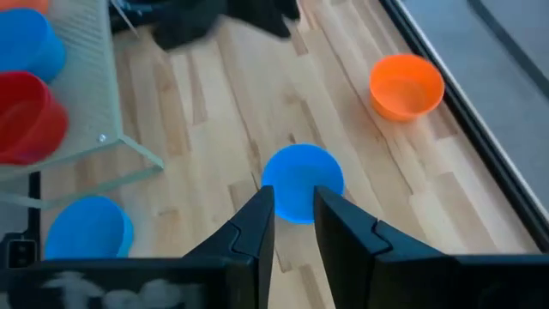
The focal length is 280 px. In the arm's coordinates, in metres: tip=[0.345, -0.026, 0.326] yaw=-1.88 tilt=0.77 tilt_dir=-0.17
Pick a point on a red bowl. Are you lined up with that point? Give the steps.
Red bowl: pixel (40, 140)
Where the gripper would land if it went straight down: (308, 254)
Gap right in the picture ≈ -0.302 m
Gap up in the picture ≈ 0.113 m
Picture right, in the arm's axes = (cos(yaw), sin(yaw)) = (cos(-1.88), sin(-1.88)) = (-0.304, -0.953)
Picture up, in the arm's axes = (-sin(yaw), cos(yaw)) = (0.953, -0.304)
Move = gap right * picture right + gap up * picture up = -0.302 * (-0.304, -0.953) + 0.113 * (0.953, -0.304) = (0.199, 0.253) m
New position = tip + move = (0.345, -0.026) + (0.199, 0.253) = (0.544, 0.227) m
Distance to move = sqrt(0.199^2 + 0.253^2) = 0.322 m
Lined up (within 0.02 m)? 0.322 >= 0.02, so no
